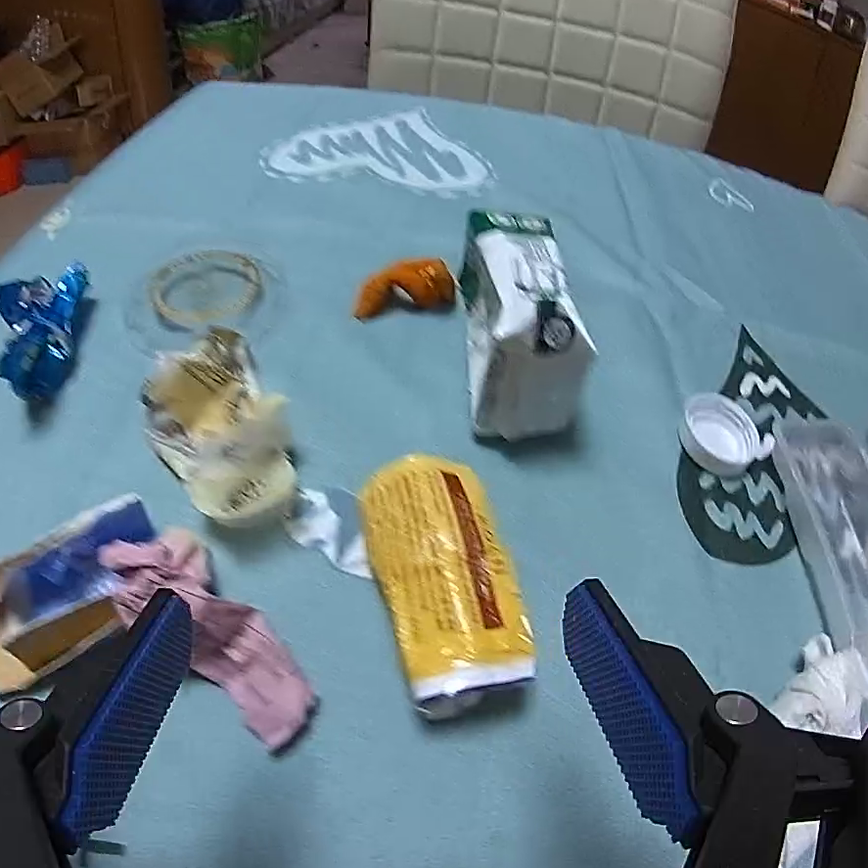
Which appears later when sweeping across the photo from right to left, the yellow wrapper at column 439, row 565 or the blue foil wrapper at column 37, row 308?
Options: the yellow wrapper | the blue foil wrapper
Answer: the blue foil wrapper
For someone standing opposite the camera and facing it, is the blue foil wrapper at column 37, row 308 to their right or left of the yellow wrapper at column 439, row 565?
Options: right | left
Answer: right
